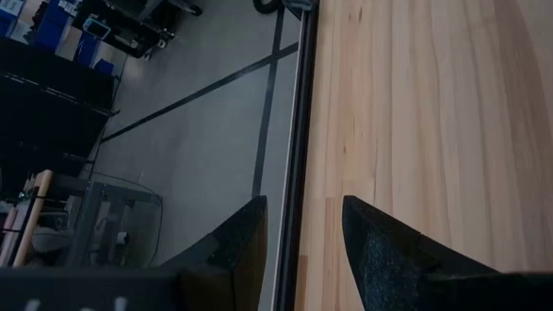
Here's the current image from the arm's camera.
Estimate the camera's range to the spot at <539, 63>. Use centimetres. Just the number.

28.4

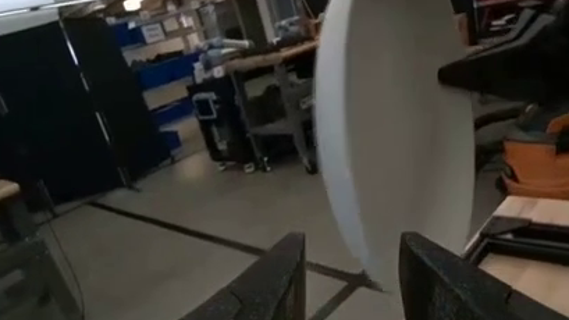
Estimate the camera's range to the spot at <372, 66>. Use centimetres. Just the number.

27.0

